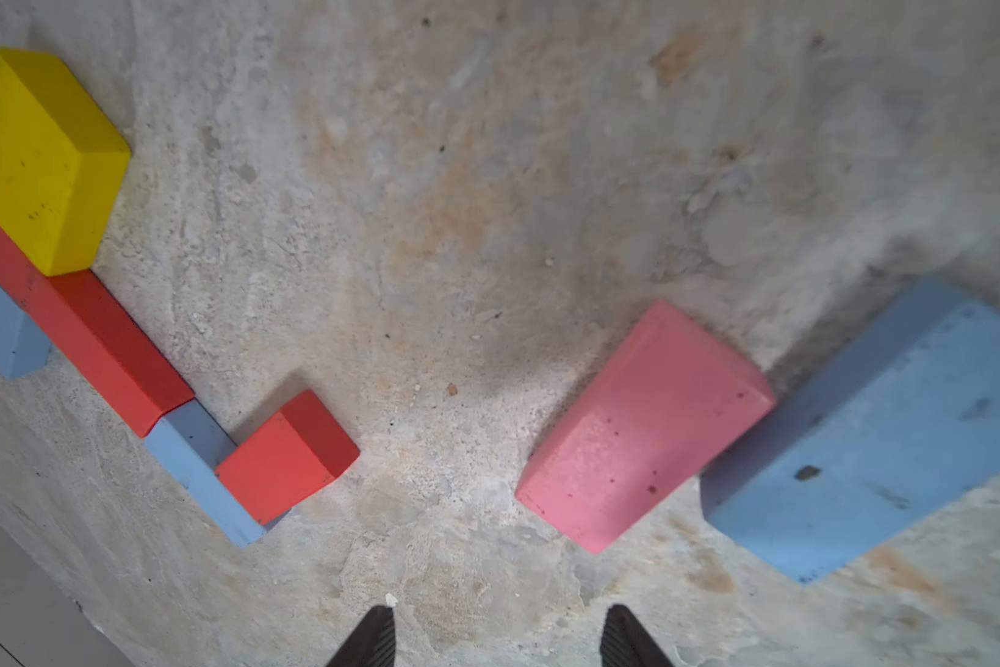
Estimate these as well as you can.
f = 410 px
Lateral offset, tool tip to the red block at (299, 451)? Answer: 70 millimetres to the left, more or less.
How much left-right adjustment before the fingers are lined up with the light blue block at (946, 392)? Answer: It comes to 79 millimetres to the right.
Measure the sideways offset of the pale blue arm block at (185, 440) from the jaws. Answer: 130 millimetres to the left, roughly.
Estimate the straight-line distance from the gripper tips to the yellow block at (55, 154). Answer: About 175 millimetres.
